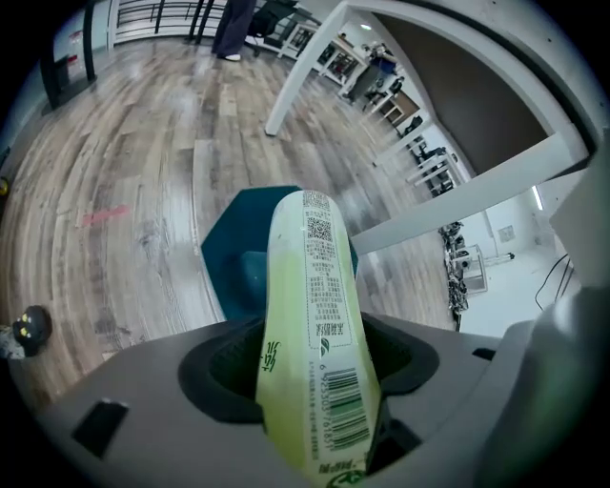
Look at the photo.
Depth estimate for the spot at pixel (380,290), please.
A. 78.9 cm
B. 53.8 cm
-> A
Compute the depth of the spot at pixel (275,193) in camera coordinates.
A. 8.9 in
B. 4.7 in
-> A
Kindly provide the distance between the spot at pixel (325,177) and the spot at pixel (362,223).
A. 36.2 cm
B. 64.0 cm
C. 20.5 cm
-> A
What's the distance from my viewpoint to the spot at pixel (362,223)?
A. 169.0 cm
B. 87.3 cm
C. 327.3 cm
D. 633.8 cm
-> B
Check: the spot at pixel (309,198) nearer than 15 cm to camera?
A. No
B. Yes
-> B
